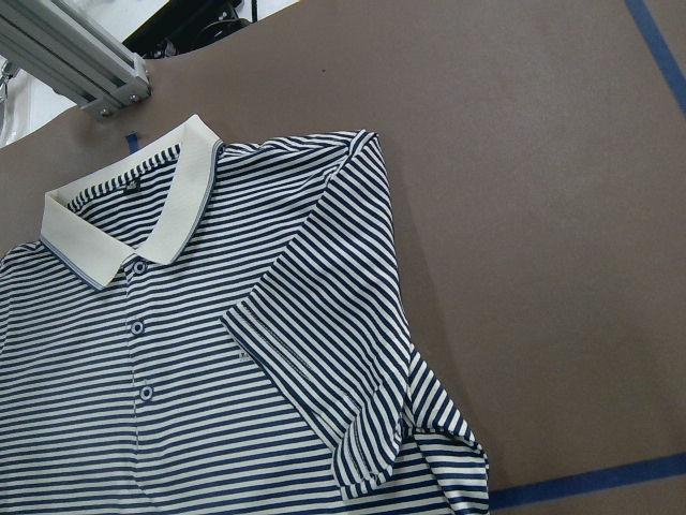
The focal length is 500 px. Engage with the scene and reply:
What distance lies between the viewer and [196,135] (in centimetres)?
40.4

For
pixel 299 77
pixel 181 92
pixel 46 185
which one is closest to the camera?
pixel 299 77

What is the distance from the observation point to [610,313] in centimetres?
28.5

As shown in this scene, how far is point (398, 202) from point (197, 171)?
167 mm

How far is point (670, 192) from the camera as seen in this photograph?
29.1cm

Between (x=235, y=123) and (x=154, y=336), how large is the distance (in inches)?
7.23

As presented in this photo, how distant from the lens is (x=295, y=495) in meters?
0.316

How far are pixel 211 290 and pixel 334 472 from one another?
0.164 meters

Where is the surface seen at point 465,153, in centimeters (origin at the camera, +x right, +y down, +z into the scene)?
(8.3, -7.0, 34.0)

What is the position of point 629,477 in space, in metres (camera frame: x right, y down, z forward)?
(0.152, 0.118, 0.263)

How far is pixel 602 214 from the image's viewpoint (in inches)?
11.83

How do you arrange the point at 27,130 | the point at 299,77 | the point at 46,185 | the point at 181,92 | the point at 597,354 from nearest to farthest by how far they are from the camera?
the point at 597,354, the point at 299,77, the point at 181,92, the point at 46,185, the point at 27,130

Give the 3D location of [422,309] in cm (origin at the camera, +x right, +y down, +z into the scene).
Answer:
(5.1, 3.5, 32.3)

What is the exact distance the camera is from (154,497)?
0.346 meters

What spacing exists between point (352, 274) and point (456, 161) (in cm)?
10.6

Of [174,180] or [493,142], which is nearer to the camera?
[493,142]

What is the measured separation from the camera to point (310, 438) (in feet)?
1.047

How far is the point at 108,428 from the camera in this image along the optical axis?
1.228 ft

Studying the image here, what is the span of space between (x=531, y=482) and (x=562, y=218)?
0.156m

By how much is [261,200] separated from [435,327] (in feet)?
0.538

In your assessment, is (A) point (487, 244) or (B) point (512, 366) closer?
(B) point (512, 366)

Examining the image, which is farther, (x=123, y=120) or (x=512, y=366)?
(x=123, y=120)

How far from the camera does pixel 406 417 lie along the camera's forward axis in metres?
0.296
